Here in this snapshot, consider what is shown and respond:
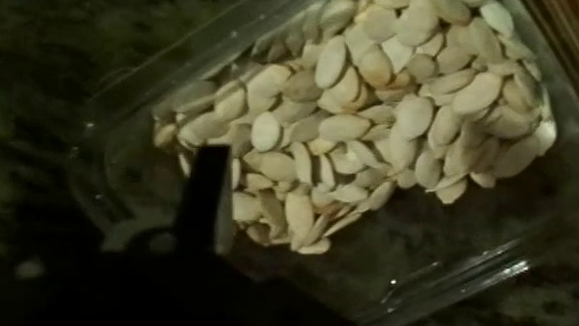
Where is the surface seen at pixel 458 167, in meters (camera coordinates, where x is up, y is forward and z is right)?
(-0.002, 0.291, 0.066)

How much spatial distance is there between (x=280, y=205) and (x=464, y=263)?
9.6 centimetres

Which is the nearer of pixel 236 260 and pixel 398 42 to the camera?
pixel 398 42

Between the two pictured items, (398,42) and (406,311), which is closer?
(398,42)

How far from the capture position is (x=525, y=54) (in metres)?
0.269

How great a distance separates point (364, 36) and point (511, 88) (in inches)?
2.30

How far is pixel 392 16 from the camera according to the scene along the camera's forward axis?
261 millimetres

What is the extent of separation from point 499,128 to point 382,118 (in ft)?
0.145

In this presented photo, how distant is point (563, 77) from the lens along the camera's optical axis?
0.277m

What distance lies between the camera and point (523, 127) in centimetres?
28.1

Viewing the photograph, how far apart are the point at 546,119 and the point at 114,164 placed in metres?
0.187

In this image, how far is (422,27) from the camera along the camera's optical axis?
26.0 cm

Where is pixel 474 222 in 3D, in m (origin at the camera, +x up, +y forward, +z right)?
(-0.027, 0.340, 0.084)

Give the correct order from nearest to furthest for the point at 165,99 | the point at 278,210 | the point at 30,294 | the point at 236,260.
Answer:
the point at 30,294, the point at 165,99, the point at 278,210, the point at 236,260

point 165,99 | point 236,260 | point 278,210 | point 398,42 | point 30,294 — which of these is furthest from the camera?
point 236,260

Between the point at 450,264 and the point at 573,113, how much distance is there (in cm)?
10.2

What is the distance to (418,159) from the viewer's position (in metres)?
0.291

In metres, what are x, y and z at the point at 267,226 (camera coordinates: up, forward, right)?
(-0.029, 0.339, -0.010)

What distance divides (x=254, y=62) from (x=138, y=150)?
7.9 centimetres

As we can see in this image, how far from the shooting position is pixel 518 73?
0.271 metres

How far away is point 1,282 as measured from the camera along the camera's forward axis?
0.106m

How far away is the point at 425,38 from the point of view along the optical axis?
26.1 centimetres

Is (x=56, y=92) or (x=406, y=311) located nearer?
(x=56, y=92)
